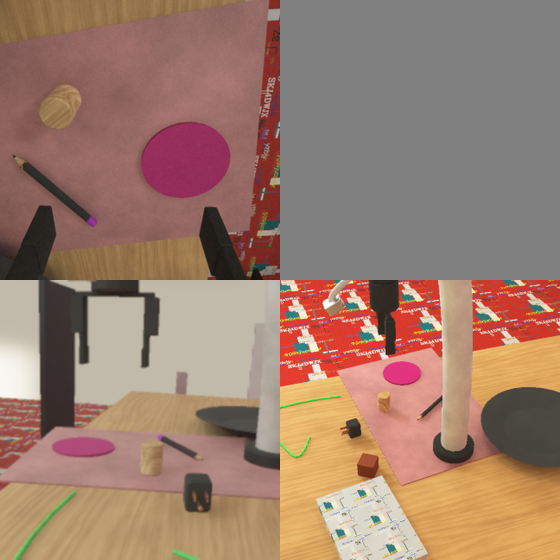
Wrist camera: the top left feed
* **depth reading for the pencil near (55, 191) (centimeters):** 29.1
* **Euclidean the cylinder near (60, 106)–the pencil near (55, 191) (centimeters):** 12.6
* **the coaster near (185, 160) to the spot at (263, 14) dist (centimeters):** 15.5
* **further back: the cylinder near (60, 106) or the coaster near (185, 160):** coaster
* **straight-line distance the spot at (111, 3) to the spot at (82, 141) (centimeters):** 13.8
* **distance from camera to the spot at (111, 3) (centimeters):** 21.2
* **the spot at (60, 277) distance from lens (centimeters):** 38.6
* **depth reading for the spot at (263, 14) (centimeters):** 21.7
